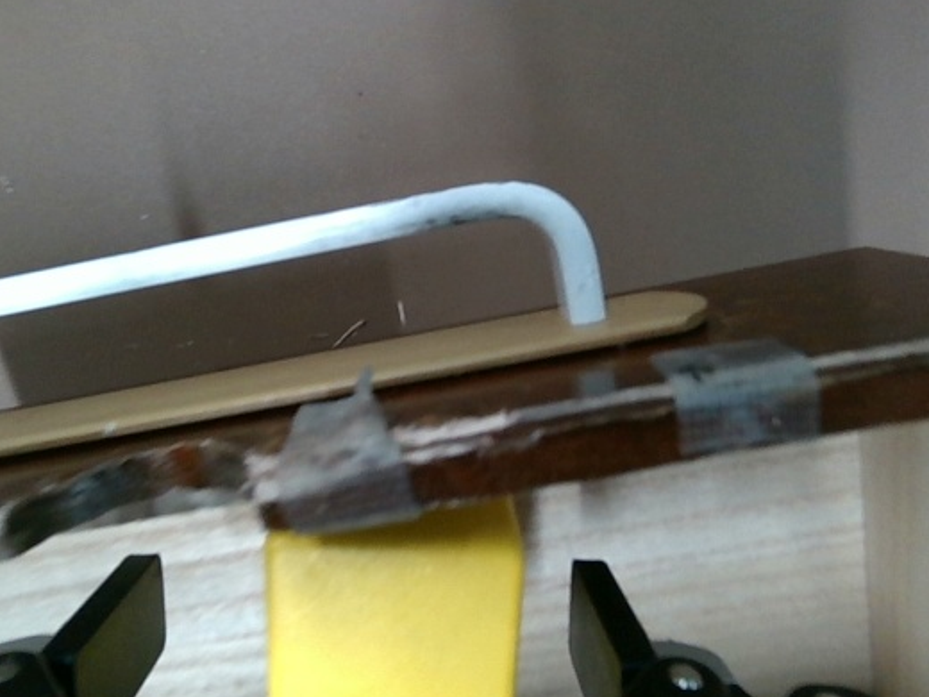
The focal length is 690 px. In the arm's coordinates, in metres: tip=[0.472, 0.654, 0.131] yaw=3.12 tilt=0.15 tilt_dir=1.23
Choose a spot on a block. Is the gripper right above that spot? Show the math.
Block: at (392, 624)
Where the gripper would land: (373, 576)
Error right in the image ≈ 0.005 m
Error up in the image ≈ -0.002 m
Image right, in the arm's axes = (cos(yaw), sin(yaw)) = (cos(3.12), sin(3.12)) = (-1.000, 0.022)
Image up, in the arm's axes = (-sin(yaw), cos(yaw)) = (-0.022, -1.000)
Move = error right · image right + error up · image up = 0.005 · (-1.000, 0.022) + (-0.002) · (-0.022, -1.000) = (-0.005, 0.002) m
New position = tip + move = (0.472, 0.654) + (-0.005, 0.002) = (0.467, 0.656) m
Distance to move = √((-0.005)² + 0.002²) = 0.005 m
Lined up (within 0.02 m)? 0.005 < 0.02, so yes
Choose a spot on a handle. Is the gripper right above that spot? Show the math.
Handle: at (254, 242)
Where the gripper would land: (373, 576)
Error right in the image ≈ -0.023 m
Error up in the image ≈ 0.081 m
Image right, in the arm's axes = (cos(yaw), sin(yaw)) = (cos(3.12), sin(3.12)) = (-1.000, 0.022)
Image up, in the arm's axes = (-sin(yaw), cos(yaw)) = (-0.022, -1.000)
Move = error right · image right + error up · image up = -0.023 · (-1.000, 0.022) + 0.081 · (-0.022, -1.000) = (0.021, -0.082) m
New position = tip + move = (0.472, 0.654) + (0.021, -0.082) = (0.493, 0.572) m
Distance to move = √(0.021² + (-0.082)²) = 0.085 m
Lined up (within 0.02 m)? 0.085 ≥ 0.02, so no
